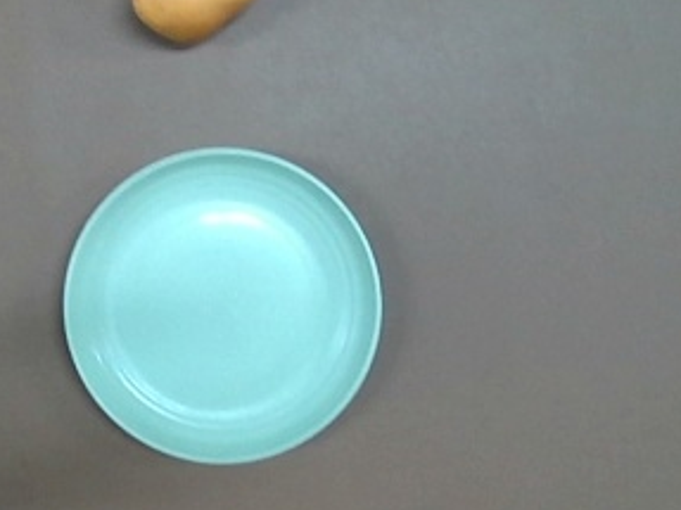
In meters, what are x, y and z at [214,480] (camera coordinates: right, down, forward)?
(-0.084, 0.151, 0.600)

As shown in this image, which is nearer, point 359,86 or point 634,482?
point 359,86

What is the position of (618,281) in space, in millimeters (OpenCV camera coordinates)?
(178, 19, 626)

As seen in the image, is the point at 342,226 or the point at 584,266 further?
the point at 584,266

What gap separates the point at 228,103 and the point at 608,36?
0.239 m

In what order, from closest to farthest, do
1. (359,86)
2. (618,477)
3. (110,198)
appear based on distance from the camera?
(110,198)
(359,86)
(618,477)

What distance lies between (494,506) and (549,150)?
23.8cm

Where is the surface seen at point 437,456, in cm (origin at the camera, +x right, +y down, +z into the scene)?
(6.4, 13.6, 61.9)

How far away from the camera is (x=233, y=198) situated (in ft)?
1.890

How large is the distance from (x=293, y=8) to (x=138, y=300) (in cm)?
20.4

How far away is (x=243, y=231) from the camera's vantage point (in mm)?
579

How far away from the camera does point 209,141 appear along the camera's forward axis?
58.2 cm

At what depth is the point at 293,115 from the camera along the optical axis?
58.8cm

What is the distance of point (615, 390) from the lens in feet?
2.074

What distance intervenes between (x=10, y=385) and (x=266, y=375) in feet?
0.556

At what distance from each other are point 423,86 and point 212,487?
293mm

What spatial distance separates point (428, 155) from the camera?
0.602 m

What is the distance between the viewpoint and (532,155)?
2.005 feet

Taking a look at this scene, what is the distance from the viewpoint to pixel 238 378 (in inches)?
23.12

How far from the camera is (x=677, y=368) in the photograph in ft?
2.090

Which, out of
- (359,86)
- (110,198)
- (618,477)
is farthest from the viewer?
(618,477)

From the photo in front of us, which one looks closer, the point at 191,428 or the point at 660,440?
the point at 191,428

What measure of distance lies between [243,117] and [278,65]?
39mm
